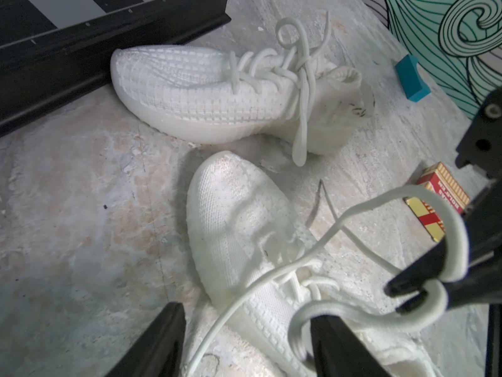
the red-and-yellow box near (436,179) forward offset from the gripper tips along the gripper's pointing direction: 20.3 cm
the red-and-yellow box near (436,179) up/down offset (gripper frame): down: 2.8 cm
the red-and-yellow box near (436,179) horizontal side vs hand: right
